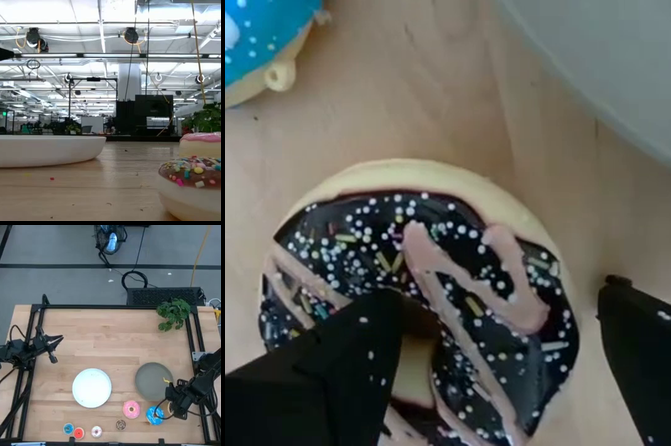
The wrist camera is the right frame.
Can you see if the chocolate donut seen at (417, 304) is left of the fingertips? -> yes
